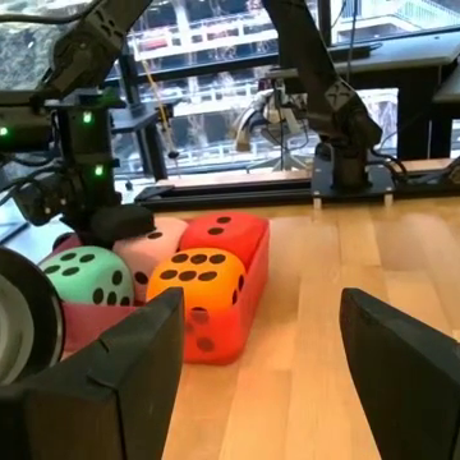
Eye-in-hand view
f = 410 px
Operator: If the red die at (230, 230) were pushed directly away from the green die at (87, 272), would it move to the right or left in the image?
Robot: right
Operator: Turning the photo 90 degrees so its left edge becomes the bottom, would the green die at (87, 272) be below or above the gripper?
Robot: below
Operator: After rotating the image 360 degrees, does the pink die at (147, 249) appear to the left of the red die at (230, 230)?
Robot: yes
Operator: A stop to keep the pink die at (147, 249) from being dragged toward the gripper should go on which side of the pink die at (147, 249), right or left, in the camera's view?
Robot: right
